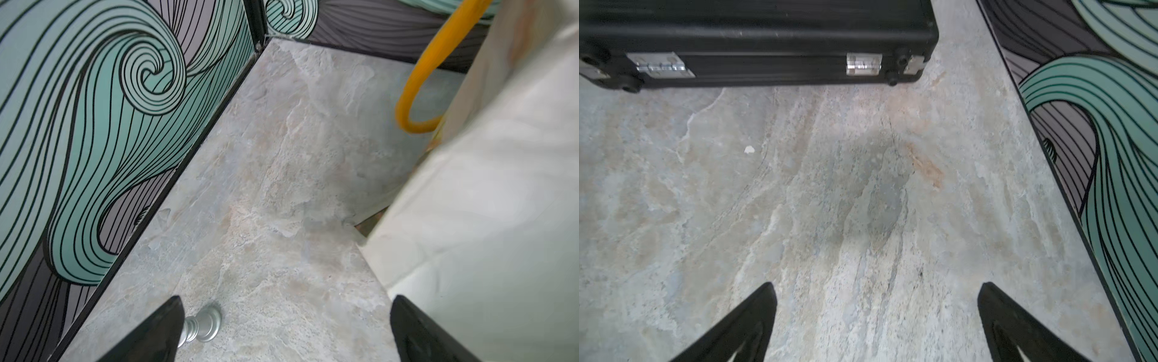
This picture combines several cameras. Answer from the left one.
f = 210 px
Q: What's the z-distance of the point at (248, 63) from the camera, in cm? Round it.
A: 50
Q: What depth does the camera see the table at (281, 185) at, in cm? Round it.
A: 31
Q: Give me the range from the camera to the point at (370, 10). Measure in cm. Round it.
A: 38
Q: How far does the small silver knob at (204, 323) lie from the point of view of this shot, in cm? Round it.
A: 24
Q: Please report the distance between the lens and the point at (59, 77). Measure in cm. Round it.
A: 22
Q: please estimate depth for the point at (92, 91)
Measure in cm. Round it.
A: 25
Q: I wonder if the point at (97, 52) is further away from the camera than the point at (373, 109). (yes/no)
A: no
